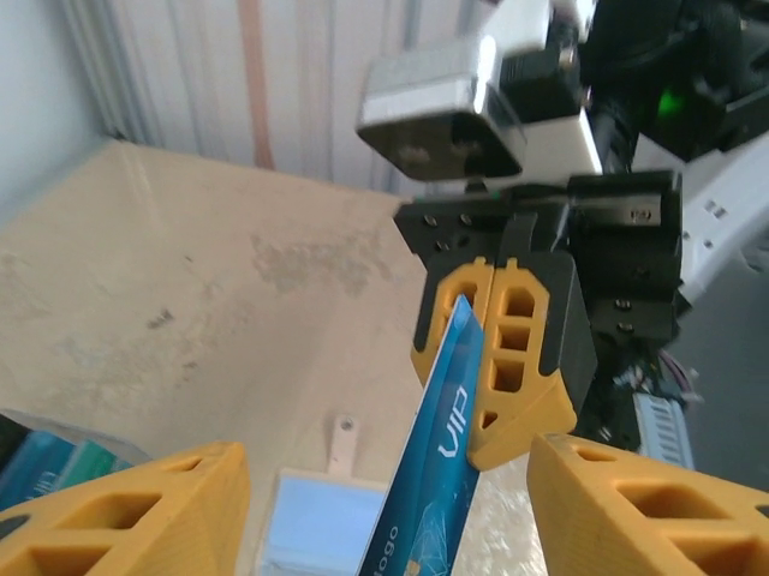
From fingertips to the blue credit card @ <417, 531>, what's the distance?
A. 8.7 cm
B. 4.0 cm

B.

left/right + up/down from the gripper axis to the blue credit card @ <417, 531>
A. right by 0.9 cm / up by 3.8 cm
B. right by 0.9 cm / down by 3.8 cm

B.

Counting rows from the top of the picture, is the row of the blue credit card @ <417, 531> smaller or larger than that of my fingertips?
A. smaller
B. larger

B.

